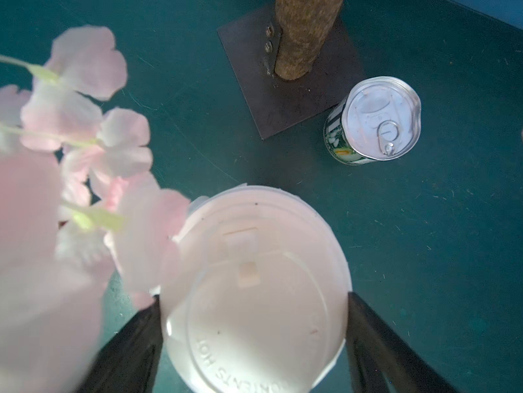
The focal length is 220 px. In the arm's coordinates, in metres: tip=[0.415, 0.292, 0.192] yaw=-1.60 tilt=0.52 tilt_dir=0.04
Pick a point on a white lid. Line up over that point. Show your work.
White lid: pixel (254, 305)
Going straight down, the gripper lands at: (248, 315)
Error right in the picture ≈ 0.003 m
Error up in the picture ≈ 0.009 m
Picture right, in the arm's axes = (cos(yaw), sin(yaw)) = (cos(-1.60), sin(-1.60)) = (-0.029, -1.000)
Picture up, in the arm's axes = (-sin(yaw), cos(yaw)) = (1.000, -0.029)
Move = error right × picture right + error up × picture up = 0.003 × (-0.029, -1.000) + 0.009 × (1.000, -0.029) = (0.009, -0.003) m
Goal = tip + move = (0.415, 0.292) + (0.009, -0.003) = (0.424, 0.289) m
Length of the move = √(0.009² + (-0.003)²) = 0.009 m
Lined up before moving (within 0.02 m)? 0.009 < 0.02, so yes
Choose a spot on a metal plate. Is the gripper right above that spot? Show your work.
Metal plate: pixel (282, 102)
Going straight down, the gripper lands at: (248, 315)
Error right in the picture ≈ 0.034 m
Error up in the picture ≈ 0.161 m
Picture right, in the arm's axes = (cos(yaw), sin(yaw)) = (cos(-1.60), sin(-1.60)) = (-0.029, -1.000)
Picture up, in the arm's axes = (-sin(yaw), cos(yaw)) = (1.000, -0.029)
Move = error right × picture right + error up × picture up = 0.034 × (-0.029, -1.000) + 0.161 × (1.000, -0.029) = (0.160, -0.039) m
Goal = tip + move = (0.415, 0.292) + (0.160, -0.039) = (0.575, 0.253) m
Length of the move = √(0.160² + (-0.039)²) = 0.165 m
Lined up (within 0.02 m)? 0.165 ≥ 0.02, so no
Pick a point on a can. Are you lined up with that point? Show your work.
Can: pixel (371, 130)
Going straight down, the gripper lands at: (248, 315)
Error right in the picture ≈ 0.114 m
Error up in the picture ≈ 0.112 m
Picture right, in the arm's axes = (cos(yaw), sin(yaw)) = (cos(-1.60), sin(-1.60)) = (-0.029, -1.000)
Picture up, in the arm's axes = (-sin(yaw), cos(yaw)) = (1.000, -0.029)
Move = error right × picture right + error up × picture up = 0.114 × (-0.029, -1.000) + 0.112 × (1.000, -0.029) = (0.109, -0.117) m
Goal = tip + move = (0.415, 0.292) + (0.109, -0.117) = (0.524, 0.175) m
Length of the move = √(0.109² + (-0.117)²) = 0.160 m
Lined up (within 0.02 m)? 0.160 ≥ 0.02, so no
